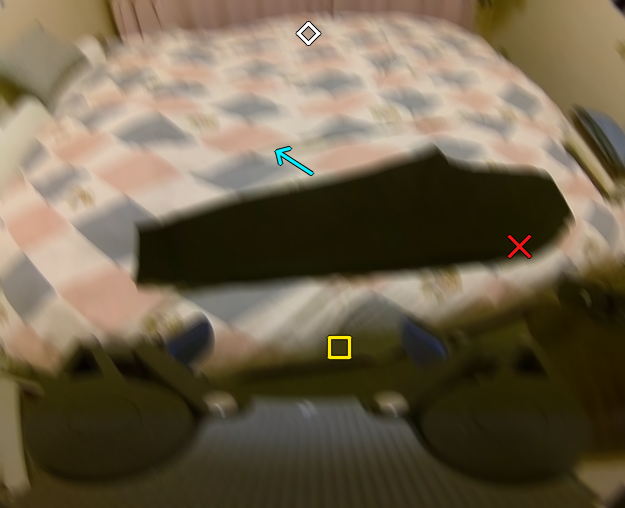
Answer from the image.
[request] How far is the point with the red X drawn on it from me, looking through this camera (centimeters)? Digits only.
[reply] 45.3
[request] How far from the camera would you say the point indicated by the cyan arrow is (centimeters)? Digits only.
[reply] 62.4
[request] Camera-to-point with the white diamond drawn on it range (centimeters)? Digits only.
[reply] 102.0
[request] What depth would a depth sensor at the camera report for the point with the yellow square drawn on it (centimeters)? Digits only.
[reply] 47.0
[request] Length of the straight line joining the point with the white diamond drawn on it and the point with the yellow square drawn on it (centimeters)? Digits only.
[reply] 123.7
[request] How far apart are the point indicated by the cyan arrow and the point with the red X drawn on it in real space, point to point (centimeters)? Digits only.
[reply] 54.6
